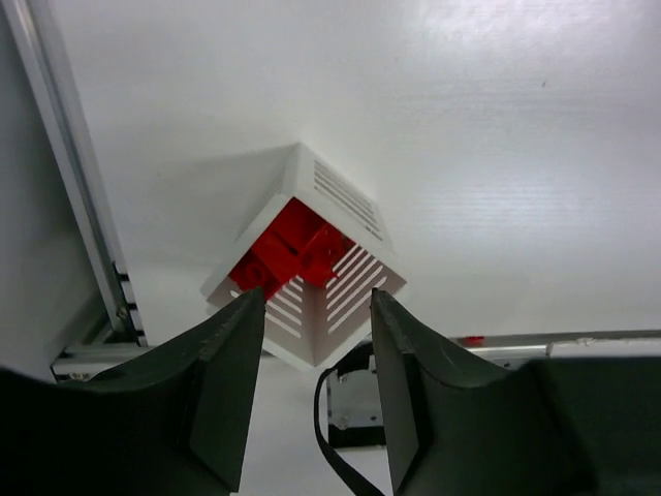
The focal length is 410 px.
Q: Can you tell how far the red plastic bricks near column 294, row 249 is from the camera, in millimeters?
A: 232
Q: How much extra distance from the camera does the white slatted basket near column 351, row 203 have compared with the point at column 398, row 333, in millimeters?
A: 147
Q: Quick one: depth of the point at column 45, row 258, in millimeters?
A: 353
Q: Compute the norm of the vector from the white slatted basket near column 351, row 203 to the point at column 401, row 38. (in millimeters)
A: 107
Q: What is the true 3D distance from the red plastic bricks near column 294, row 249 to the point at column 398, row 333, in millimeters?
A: 140
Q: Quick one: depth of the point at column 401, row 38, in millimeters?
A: 249
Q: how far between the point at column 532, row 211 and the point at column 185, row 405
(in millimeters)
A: 298
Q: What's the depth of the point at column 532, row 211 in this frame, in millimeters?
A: 306
